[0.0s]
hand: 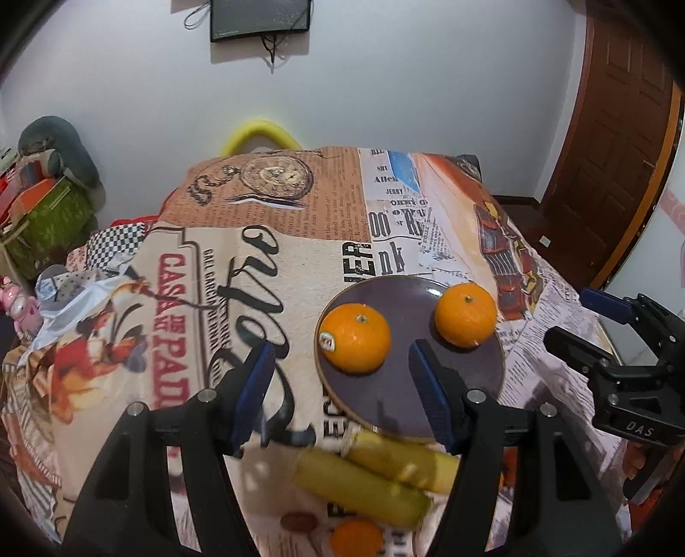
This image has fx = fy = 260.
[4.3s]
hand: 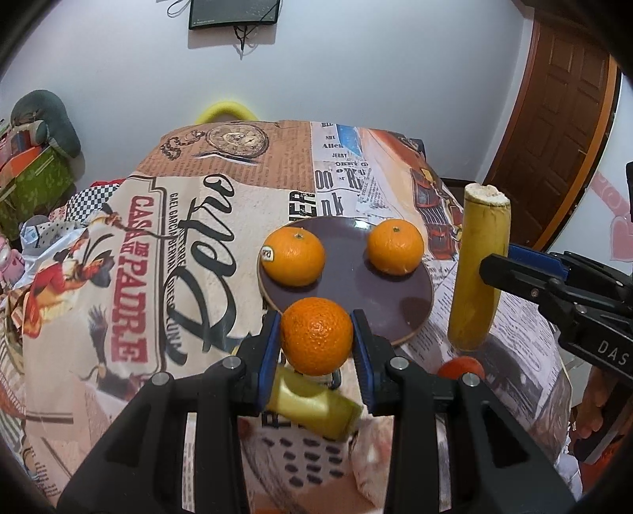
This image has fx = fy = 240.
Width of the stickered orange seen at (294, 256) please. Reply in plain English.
I'd estimate 6.1 cm.
